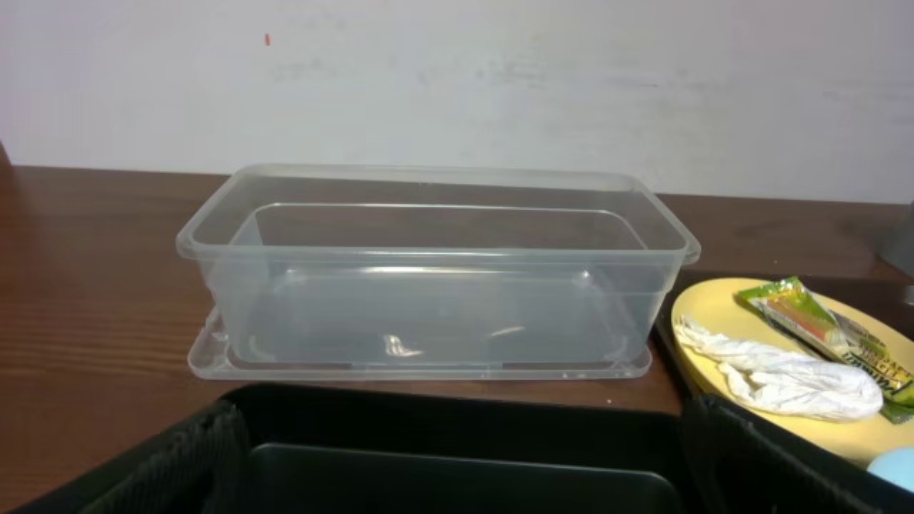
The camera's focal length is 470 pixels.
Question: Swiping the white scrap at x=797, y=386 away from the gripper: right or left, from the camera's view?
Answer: right

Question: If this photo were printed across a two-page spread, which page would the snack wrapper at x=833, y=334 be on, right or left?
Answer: right

